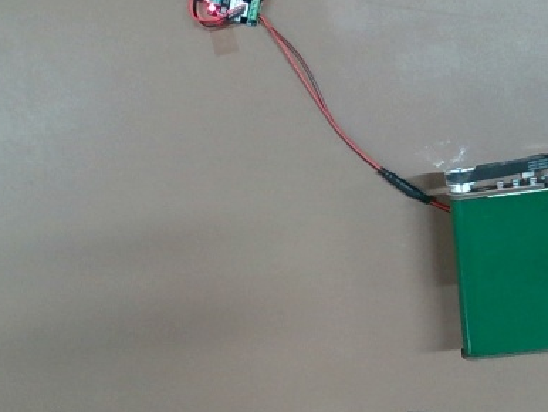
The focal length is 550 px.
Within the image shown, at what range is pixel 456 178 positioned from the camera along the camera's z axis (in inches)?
19.21

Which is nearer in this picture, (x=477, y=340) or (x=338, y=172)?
(x=477, y=340)

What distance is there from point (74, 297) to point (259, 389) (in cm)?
22.6

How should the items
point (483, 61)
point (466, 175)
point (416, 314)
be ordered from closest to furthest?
point (466, 175), point (483, 61), point (416, 314)

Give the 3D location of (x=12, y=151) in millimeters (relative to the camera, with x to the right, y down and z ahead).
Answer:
(-275, -57, 581)

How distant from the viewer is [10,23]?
561 mm

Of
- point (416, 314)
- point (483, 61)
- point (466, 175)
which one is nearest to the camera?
point (466, 175)

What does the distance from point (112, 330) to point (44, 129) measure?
0.226 m

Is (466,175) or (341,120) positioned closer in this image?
(466,175)

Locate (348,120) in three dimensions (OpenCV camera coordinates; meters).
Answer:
(0.074, -0.085, 0.550)

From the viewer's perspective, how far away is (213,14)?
53.5 cm

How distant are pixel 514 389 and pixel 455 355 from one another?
0.248 feet

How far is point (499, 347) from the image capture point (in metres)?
0.501

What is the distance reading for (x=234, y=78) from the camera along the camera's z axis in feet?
1.811

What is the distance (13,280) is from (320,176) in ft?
1.159

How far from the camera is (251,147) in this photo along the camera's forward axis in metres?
0.561

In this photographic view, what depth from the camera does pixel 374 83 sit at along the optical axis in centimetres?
54.3

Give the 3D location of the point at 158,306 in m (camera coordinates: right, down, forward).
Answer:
(-0.125, 0.108, 0.594)

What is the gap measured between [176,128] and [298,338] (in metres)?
0.256

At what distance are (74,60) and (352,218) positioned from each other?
0.325 metres

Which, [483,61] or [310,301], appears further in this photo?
[310,301]

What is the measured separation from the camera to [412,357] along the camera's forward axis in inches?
22.90

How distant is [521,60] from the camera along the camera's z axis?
1.735 feet
